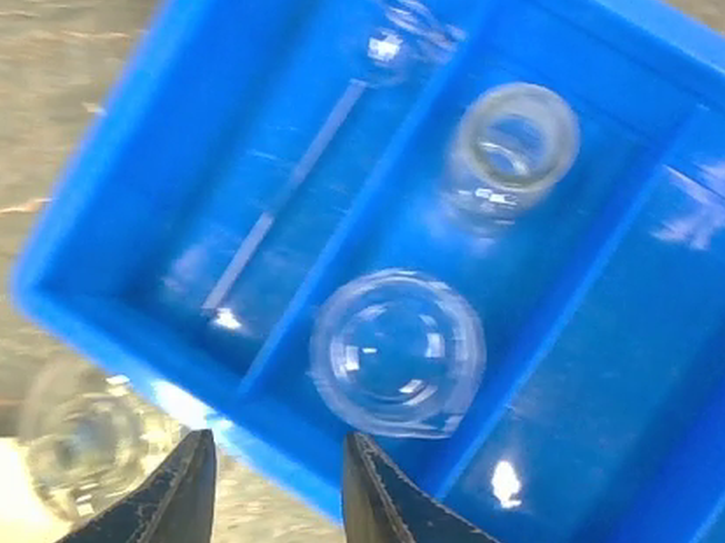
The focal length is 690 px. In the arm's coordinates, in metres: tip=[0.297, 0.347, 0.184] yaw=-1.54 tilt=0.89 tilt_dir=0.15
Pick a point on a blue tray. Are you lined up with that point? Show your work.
Blue tray: at (659, 419)
Going straight down, the gripper lands at: (334, 401)
Gap right in the picture ≈ 0.141 m
Gap up in the picture ≈ -0.007 m
Picture right, in the arm's axes = (cos(yaw), sin(yaw)) = (cos(-1.54), sin(-1.54)) = (0.031, -1.000)
Picture up, in the arm's axes = (-sin(yaw), cos(yaw)) = (1.000, 0.031)
Move = gap right * picture right + gap up * picture up = 0.141 * (0.031, -1.000) + (-0.007) * (1.000, 0.031) = (-0.003, -0.141) m
Goal = tip + move = (0.297, 0.347) + (-0.003, -0.141) = (0.294, 0.206) m
Length of the move = sqrt((-0.003)^2 + (-0.141)^2) = 0.141 m
Lined up (within 0.02 m)? 0.141 >= 0.02, so no
